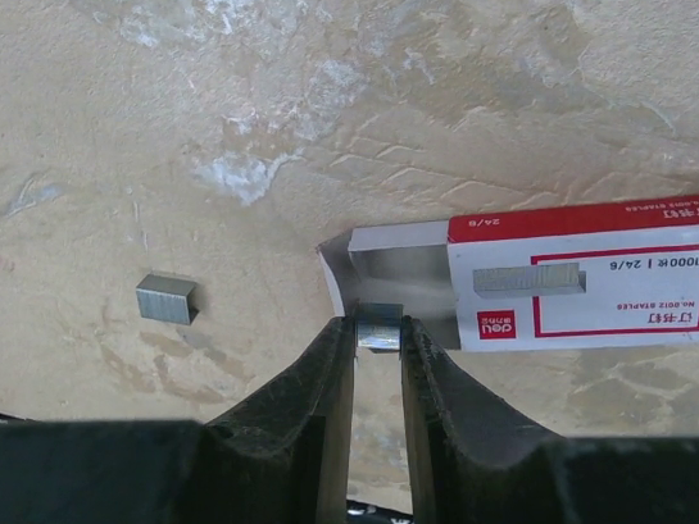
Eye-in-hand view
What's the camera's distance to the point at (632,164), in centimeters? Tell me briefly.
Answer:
It's about 13.5 centimetres away.
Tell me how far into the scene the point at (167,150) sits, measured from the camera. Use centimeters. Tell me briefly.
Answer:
The point at (167,150) sits about 16.1 centimetres away.
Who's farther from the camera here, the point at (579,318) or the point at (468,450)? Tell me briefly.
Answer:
That's the point at (579,318).
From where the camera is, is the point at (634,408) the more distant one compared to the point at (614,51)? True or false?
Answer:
true
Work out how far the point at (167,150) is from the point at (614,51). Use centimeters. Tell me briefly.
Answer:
About 11.9 centimetres, straight-line.
